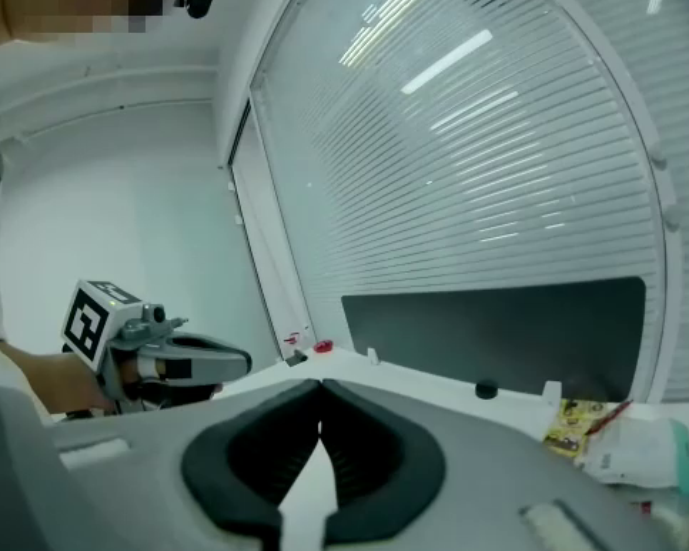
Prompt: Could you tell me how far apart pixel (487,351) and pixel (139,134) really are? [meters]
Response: 2.859

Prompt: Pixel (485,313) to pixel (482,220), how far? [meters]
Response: 0.194

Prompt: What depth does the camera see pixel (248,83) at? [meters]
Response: 1.006

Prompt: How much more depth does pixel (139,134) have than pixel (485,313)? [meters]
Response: 0.872

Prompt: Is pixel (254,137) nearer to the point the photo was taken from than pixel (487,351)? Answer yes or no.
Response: no

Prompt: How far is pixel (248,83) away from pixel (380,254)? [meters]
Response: 1.395

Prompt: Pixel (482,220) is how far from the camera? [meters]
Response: 0.414

